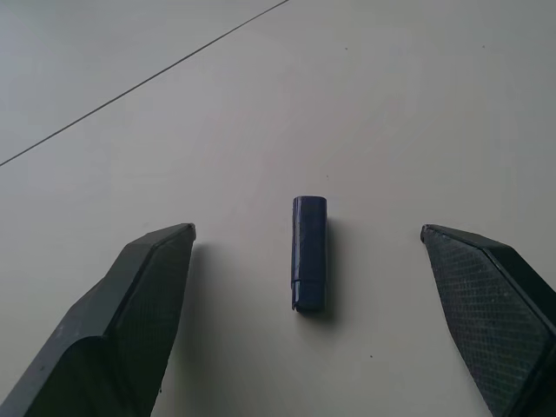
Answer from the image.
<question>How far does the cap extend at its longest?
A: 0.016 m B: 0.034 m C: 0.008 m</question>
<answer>B</answer>
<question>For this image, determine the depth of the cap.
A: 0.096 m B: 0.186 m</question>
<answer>A</answer>
